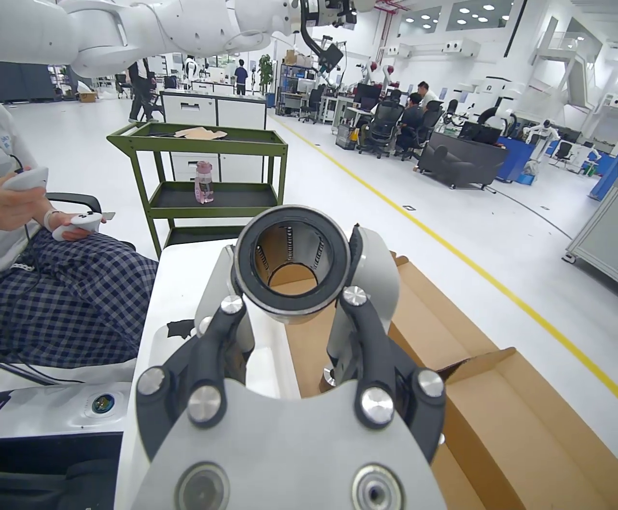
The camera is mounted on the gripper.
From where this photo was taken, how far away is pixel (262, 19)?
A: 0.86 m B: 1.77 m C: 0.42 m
C
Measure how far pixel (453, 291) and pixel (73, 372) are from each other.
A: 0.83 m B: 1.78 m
B
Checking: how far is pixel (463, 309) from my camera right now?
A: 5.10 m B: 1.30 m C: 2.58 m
B
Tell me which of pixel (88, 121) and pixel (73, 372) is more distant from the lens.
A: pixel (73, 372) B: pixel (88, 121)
B
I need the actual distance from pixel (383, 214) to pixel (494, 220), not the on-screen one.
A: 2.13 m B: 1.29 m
B
